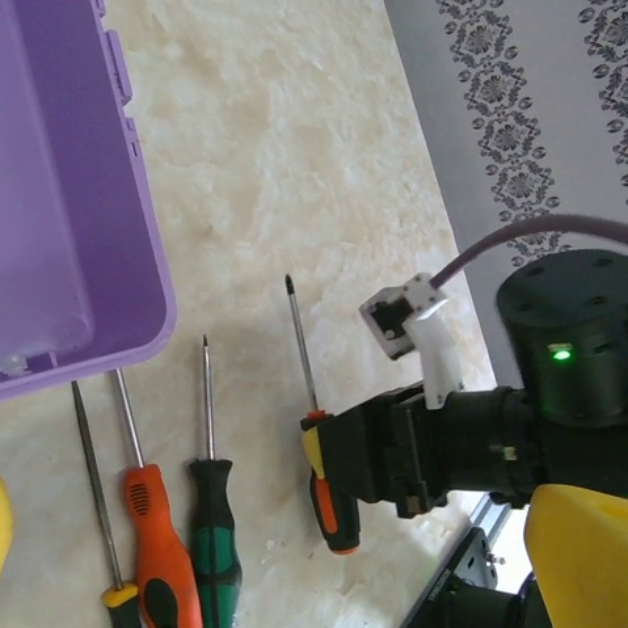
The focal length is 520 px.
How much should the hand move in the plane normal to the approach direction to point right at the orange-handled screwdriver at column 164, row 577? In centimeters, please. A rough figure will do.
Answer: left by 5 centimeters, down by 16 centimeters
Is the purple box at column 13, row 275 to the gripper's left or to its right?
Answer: left
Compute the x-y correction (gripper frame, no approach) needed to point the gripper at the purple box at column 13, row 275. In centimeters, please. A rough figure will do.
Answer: left by 13 centimeters, down by 2 centimeters
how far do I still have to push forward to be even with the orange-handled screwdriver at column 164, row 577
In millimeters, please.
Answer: 110 millimeters
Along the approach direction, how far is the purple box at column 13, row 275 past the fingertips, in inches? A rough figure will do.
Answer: 7 inches
